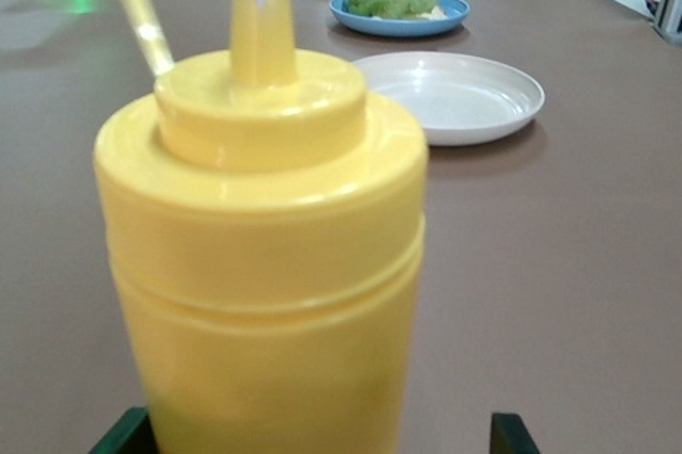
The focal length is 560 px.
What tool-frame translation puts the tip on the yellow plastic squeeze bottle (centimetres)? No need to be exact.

left by 1 cm, up by 7 cm, back by 6 cm

